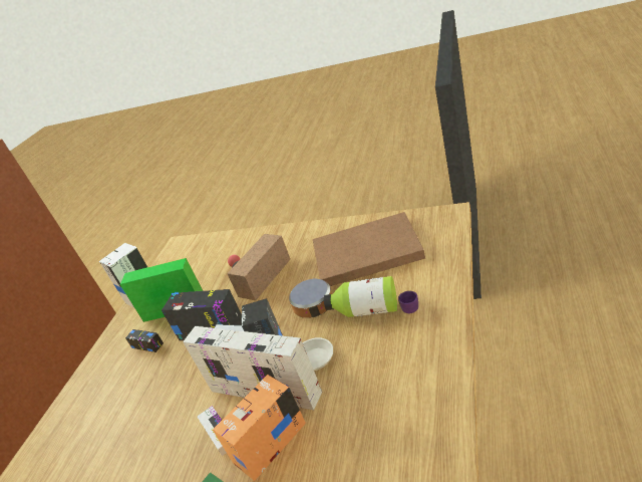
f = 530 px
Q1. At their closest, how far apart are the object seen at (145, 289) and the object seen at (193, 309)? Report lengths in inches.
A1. 1.6

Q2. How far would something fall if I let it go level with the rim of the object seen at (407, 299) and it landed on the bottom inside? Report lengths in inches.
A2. 0.9

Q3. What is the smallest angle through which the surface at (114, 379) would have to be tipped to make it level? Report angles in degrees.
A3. 0

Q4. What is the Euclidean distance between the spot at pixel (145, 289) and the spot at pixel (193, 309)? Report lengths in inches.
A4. 6.5

